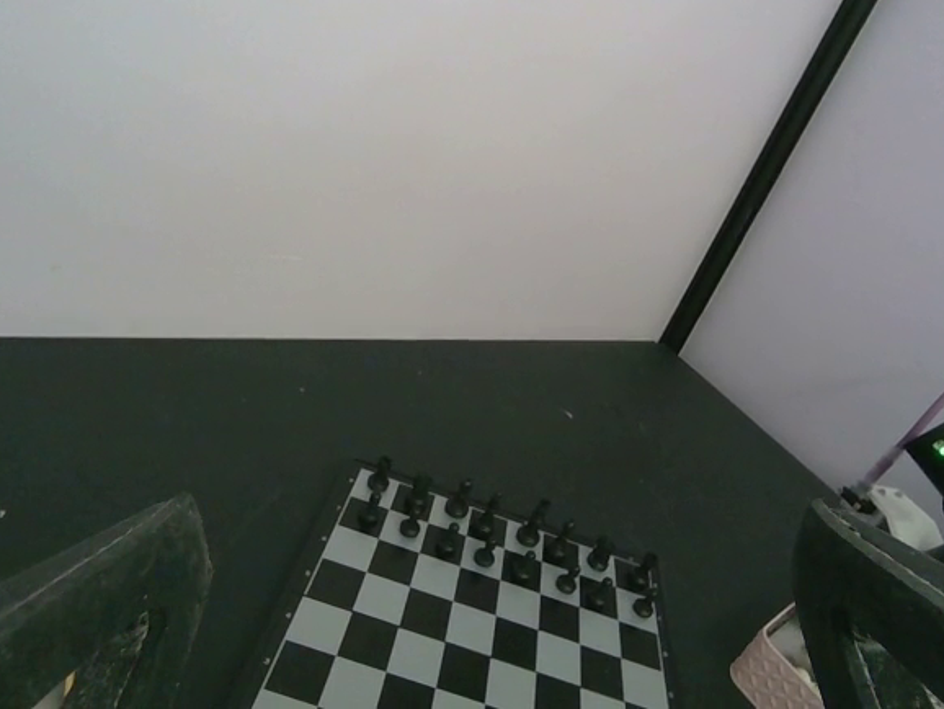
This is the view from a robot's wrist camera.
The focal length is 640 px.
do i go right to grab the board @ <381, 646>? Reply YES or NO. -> NO
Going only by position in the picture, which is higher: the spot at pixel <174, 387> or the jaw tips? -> the spot at pixel <174, 387>
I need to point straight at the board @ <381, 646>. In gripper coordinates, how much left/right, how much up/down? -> 0.076 metres left / 0.281 metres down
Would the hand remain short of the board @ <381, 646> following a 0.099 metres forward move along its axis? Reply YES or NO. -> YES
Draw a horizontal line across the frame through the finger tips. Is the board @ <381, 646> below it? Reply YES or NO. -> YES
